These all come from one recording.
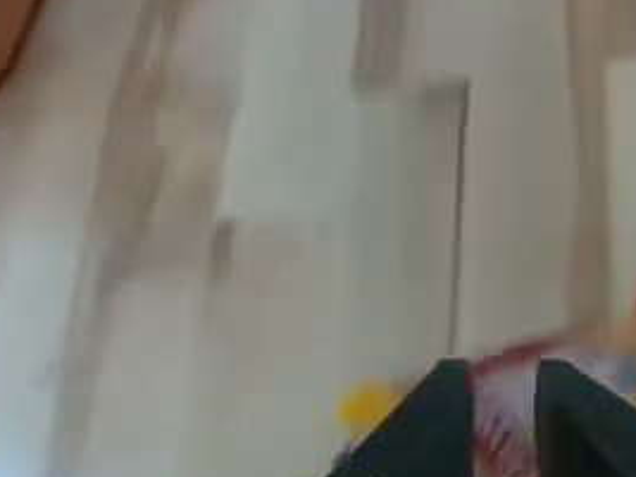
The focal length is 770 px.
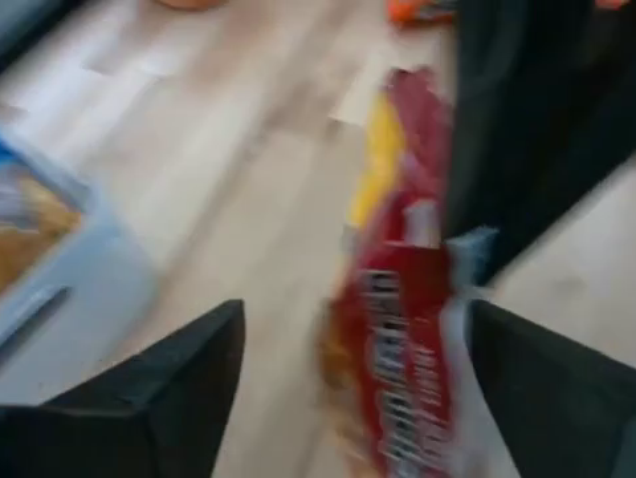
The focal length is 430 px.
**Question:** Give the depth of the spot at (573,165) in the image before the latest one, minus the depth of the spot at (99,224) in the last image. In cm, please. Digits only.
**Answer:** 4

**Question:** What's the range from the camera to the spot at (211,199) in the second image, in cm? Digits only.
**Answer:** 26

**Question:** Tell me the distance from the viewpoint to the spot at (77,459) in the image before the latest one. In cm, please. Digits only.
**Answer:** 25

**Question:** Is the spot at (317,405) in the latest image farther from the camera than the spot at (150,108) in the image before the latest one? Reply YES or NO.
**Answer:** NO

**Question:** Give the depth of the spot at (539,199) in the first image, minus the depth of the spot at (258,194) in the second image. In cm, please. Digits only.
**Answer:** -4

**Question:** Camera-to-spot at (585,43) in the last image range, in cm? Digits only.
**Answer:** 7

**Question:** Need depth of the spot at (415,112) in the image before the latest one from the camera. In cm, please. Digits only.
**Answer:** 25

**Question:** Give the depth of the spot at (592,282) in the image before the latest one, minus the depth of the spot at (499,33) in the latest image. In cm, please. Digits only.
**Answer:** 13

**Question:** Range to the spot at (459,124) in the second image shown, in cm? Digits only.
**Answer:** 8

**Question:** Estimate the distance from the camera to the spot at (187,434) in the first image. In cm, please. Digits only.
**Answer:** 24

